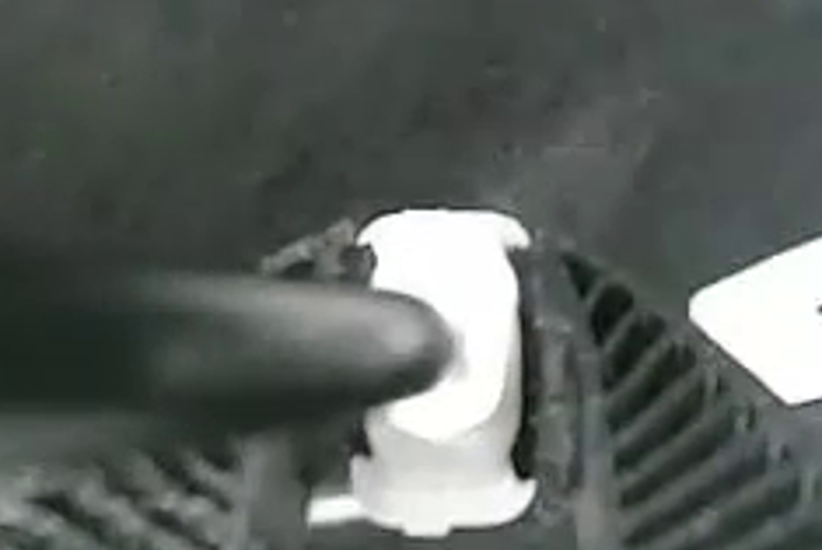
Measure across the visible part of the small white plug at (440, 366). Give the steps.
True size ≈ 2.8 cm
Edge pixels: (440, 211), (440, 534)
Size in pixels = 534 - 211 = 323 px
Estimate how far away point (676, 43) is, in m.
0.25
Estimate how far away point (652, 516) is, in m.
0.10
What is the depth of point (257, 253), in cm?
24.0
